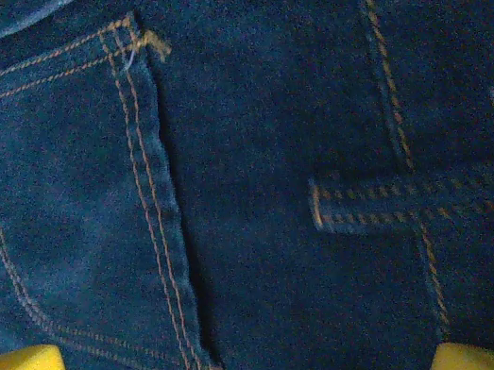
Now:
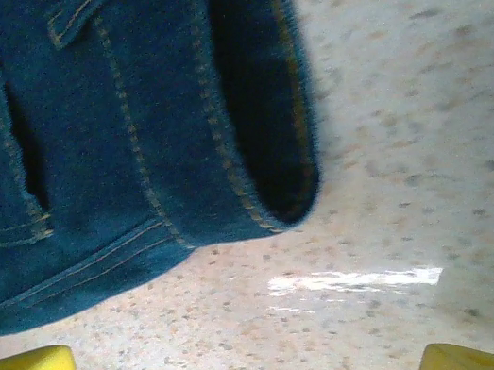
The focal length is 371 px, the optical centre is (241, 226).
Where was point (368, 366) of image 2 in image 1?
out of view
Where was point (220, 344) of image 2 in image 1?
out of view
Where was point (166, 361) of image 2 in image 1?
out of view
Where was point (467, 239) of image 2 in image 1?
out of view
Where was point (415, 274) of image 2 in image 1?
out of view
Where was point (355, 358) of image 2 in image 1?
out of view
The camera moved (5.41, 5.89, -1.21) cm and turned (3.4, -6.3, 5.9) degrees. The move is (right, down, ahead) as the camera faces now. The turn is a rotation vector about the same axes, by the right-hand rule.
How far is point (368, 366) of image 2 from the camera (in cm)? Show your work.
Match in image 1: out of view, so can't triangulate
Depth ≈ 12.1 cm
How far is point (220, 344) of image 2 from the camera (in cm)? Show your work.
Match in image 1: out of view, so can't triangulate
Depth ≈ 15.6 cm
